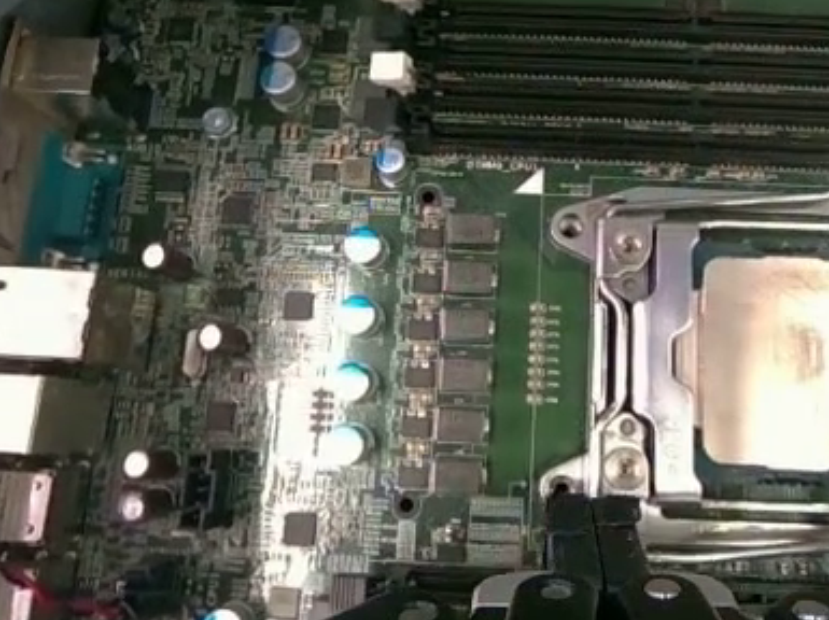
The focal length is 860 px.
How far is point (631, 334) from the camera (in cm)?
18.0
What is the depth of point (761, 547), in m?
0.173
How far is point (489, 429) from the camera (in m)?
0.179
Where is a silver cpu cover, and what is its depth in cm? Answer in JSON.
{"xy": [787, 336], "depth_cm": 17.7}
